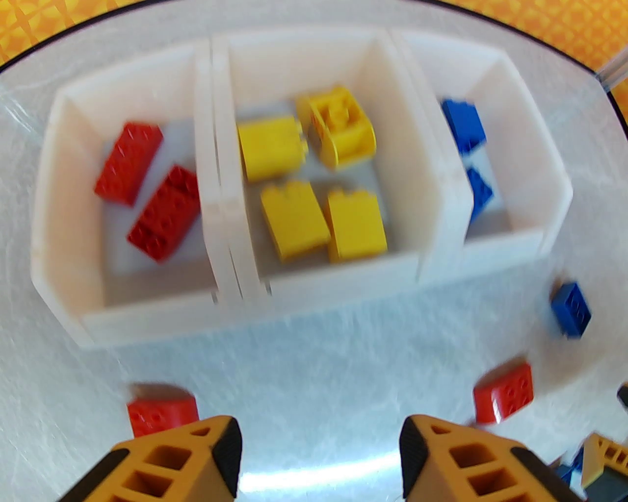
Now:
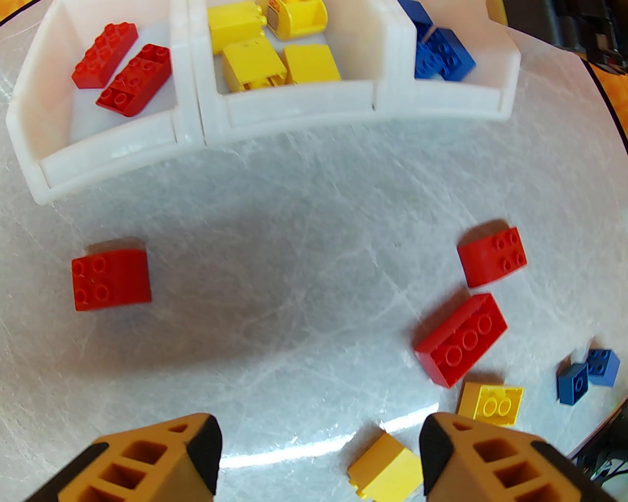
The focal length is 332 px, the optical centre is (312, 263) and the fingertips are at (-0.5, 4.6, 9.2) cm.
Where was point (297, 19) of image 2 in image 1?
[343, 149]
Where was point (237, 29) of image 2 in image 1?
[276, 165]
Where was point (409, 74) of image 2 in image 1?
[458, 243]
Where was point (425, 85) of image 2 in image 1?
[472, 248]
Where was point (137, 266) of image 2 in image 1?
[189, 416]
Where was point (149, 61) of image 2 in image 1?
[179, 194]
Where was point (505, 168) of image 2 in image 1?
[533, 301]
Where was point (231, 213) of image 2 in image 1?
[273, 371]
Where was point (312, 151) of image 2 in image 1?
[351, 310]
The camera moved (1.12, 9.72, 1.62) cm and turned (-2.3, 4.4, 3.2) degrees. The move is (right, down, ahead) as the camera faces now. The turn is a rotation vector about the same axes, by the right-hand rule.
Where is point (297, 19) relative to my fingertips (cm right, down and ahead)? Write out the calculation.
Same point in image 1: (343, 149)
Lens distortion: too large to triangulate
Estimated depth ≈ 19.1 cm
Right of the camera ≈ -1.1 cm
Down from the camera ≈ -18.0 cm
From the fingertips = (right, down, depth) − fingertips = (-1.1, -18.0, 19.1) − (-0.5, 4.6, 9.2) = (-0.6, -22.6, 9.9) cm
Between the fingers? no
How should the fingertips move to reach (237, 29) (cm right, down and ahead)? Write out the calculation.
Same point in image 1: (276, 165)
Lens distortion: too large to triangulate
Estimated depth ≈ 18.6 cm
Right of the camera ≈ -5.4 cm
Down from the camera ≈ -17.0 cm
From the fingertips = (right, down, depth) − fingertips = (-5.4, -17.0, 18.6) − (-0.5, 4.6, 9.2) = (-4.9, -21.6, 9.4) cm
Between the fingers? no
